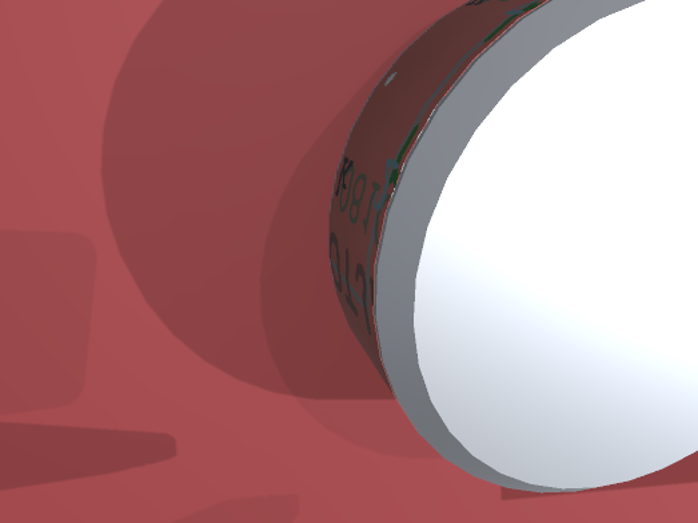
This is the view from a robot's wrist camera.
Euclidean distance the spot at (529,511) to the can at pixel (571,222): 0.097 m
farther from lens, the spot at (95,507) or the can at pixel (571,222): the spot at (95,507)
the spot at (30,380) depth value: 0.109 m
